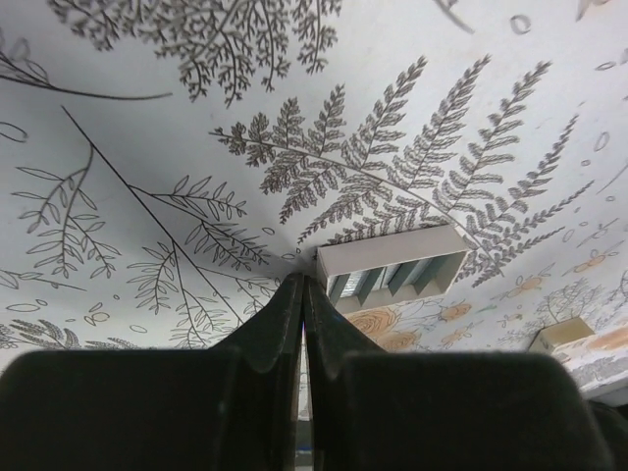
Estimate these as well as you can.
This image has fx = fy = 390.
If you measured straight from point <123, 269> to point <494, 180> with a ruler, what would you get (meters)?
0.129

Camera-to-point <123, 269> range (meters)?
0.124

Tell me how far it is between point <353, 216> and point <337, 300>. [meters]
0.047

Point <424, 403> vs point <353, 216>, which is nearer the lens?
point <424, 403>

